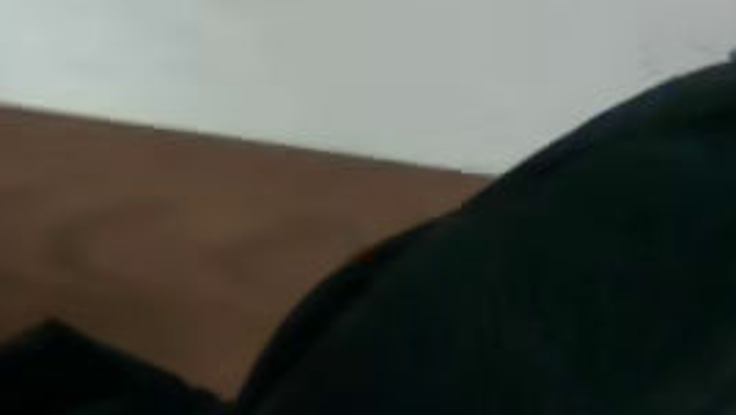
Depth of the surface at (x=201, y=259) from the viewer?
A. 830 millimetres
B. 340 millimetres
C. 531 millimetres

C.

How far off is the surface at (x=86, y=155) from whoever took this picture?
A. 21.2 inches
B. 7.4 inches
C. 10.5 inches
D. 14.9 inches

A.

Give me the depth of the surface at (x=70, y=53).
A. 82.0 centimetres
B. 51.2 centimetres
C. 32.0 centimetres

B.

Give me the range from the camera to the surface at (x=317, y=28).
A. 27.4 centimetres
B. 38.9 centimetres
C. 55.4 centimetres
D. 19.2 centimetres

C.

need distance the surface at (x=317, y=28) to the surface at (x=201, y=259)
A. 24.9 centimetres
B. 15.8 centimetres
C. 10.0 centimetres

B.

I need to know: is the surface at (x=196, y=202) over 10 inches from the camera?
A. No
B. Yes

B.

